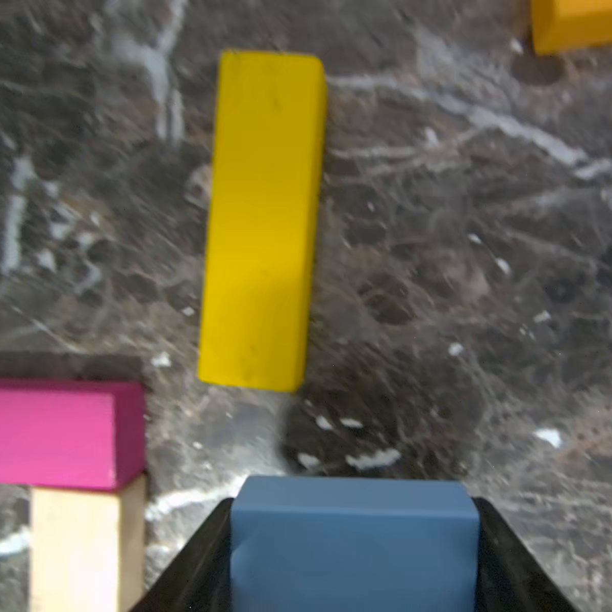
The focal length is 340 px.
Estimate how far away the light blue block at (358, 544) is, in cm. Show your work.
True size ≈ 6.0 cm
Edges: (231, 544), (478, 544)
Size in the image = 478 - 231 = 247 px
Distance = focal length · true size / size in the image = 340 · 6.0 / 247 = 8.3 cm
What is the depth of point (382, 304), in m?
0.115
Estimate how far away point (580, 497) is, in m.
0.114
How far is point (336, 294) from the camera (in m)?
0.115
